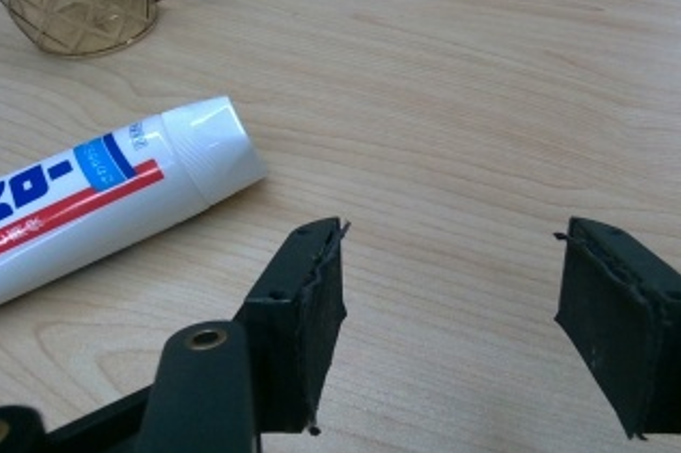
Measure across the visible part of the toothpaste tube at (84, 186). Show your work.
Actual size ≈ 3.7 cm
Edges: (69, 152), (113, 250)
Size in pixels = √((113 - 69)² + (250 - 152)²) = 107 px
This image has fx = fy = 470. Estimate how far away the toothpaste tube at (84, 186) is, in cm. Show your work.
Distance = focal length × actual size / size in pixels = 470 × 3.7 / 107 = 16.3 cm
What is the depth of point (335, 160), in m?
0.21
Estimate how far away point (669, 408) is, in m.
0.07
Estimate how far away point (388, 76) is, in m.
0.25
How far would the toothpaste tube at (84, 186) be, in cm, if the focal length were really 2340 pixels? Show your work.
Distance = focal length × actual size / size in pixels = 2340 × 3.7 / 107 = 80.9 cm
